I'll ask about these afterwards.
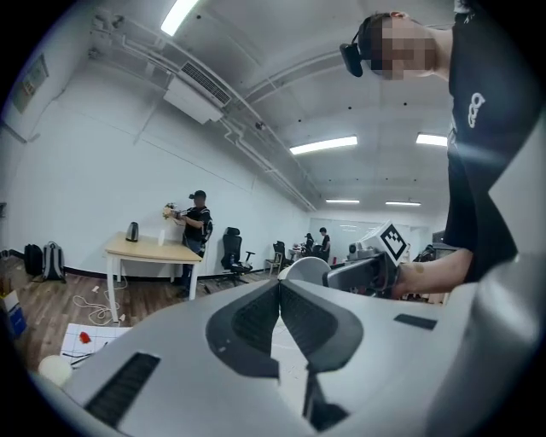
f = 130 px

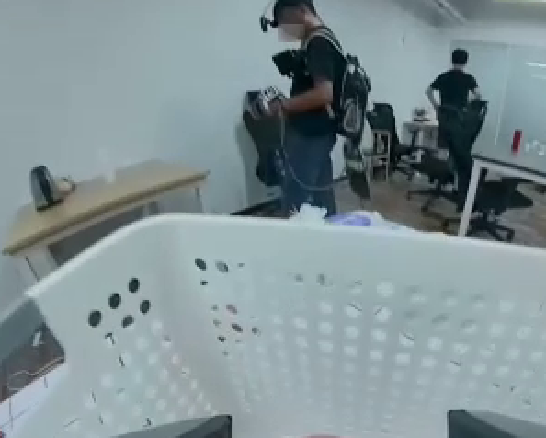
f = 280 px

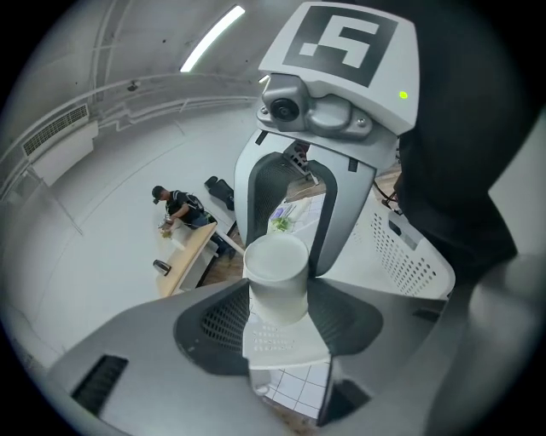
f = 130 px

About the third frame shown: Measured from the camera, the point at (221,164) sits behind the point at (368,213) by 2.65 meters.
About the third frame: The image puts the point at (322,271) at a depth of 0.11 meters.
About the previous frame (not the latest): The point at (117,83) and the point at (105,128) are 0.32 meters apart.
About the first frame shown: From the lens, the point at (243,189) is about 3.06 meters away.
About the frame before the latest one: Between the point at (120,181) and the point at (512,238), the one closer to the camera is the point at (120,181).
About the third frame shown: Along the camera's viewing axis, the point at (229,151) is 3.18 meters out.
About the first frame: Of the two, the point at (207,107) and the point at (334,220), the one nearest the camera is the point at (207,107).
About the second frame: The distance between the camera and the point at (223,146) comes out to 2.59 meters.
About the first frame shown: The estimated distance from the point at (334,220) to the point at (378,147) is 3.56 meters.
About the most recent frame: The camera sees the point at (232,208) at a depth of 2.63 meters.
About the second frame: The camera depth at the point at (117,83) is 1.93 meters.
